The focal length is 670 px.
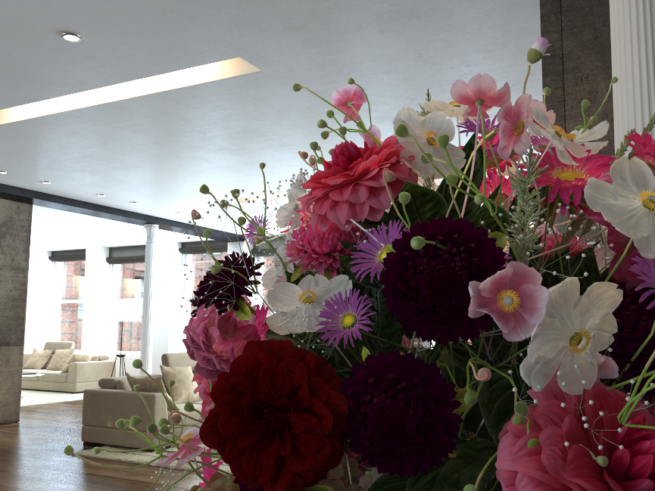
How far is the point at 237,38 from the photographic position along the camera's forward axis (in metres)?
4.07

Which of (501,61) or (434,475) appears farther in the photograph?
(501,61)

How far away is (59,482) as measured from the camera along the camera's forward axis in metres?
5.44

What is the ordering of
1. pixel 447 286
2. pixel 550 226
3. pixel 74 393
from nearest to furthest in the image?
pixel 447 286, pixel 550 226, pixel 74 393

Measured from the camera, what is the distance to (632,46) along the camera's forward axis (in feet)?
6.71

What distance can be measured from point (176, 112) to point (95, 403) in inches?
134

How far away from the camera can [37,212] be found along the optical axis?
10407 mm

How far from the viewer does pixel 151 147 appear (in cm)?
655

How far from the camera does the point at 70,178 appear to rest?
799 centimetres

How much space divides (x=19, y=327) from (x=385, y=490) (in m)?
9.43

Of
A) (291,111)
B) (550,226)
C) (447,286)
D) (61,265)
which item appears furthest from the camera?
(61,265)

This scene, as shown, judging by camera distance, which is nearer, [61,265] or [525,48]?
[525,48]

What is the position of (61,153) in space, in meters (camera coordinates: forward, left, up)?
(6.84, 2.70, 0.93)

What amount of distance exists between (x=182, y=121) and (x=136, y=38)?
5.40ft

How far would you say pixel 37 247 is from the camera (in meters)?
15.0

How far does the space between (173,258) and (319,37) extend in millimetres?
10196

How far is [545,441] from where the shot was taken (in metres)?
0.35

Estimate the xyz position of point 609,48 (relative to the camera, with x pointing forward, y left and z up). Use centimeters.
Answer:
(327, -138, 96)

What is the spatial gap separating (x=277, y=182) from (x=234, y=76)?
11.3 feet

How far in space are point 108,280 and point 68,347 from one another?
180cm

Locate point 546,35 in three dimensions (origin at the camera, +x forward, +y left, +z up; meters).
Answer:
(3.43, -1.12, 1.08)

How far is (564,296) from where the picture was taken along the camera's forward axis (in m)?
0.35

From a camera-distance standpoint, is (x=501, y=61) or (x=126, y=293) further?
(x=126, y=293)
